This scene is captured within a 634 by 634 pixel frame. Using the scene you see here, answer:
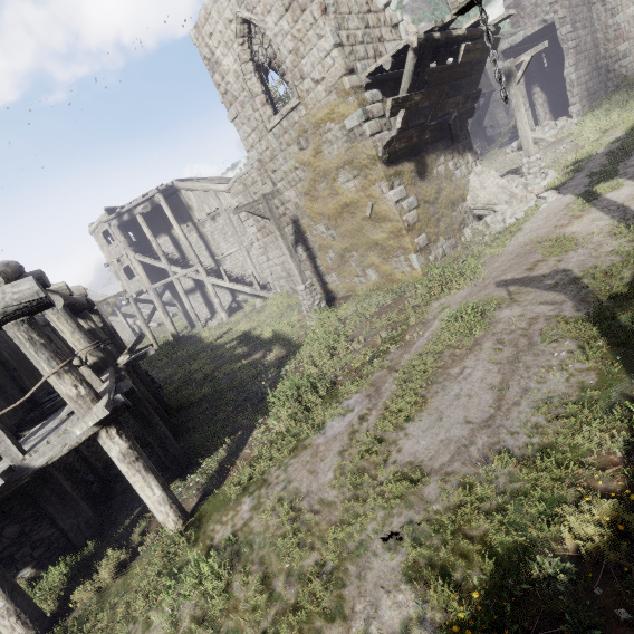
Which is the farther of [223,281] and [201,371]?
[223,281]

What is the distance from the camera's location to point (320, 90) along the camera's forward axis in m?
11.1

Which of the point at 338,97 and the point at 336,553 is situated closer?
the point at 336,553

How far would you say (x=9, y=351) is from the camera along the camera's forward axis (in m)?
9.98

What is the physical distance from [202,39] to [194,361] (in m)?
13.1

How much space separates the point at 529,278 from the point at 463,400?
431cm

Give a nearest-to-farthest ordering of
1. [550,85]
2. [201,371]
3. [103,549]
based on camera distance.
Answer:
[103,549] → [201,371] → [550,85]

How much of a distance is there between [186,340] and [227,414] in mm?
15919

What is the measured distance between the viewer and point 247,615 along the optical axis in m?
4.16

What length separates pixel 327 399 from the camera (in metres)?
7.99

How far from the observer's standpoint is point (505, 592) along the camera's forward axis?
3229 mm

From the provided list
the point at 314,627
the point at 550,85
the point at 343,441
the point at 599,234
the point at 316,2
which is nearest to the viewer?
the point at 314,627

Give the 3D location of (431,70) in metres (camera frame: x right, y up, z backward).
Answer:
(3.24, 6.95, -10.15)

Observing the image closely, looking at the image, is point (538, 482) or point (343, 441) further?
point (343, 441)

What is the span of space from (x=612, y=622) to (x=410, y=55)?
37.5ft

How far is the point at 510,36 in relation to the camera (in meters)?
23.3

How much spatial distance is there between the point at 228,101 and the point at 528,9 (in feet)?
80.7

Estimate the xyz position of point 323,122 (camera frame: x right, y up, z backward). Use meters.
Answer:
(0.20, 6.23, -11.54)

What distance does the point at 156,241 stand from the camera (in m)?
25.6

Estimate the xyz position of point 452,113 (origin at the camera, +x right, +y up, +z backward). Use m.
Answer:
(4.72, 7.07, -12.46)

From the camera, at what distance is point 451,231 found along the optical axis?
13053 millimetres

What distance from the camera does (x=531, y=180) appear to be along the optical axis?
1438cm

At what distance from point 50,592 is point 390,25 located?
54.8 ft
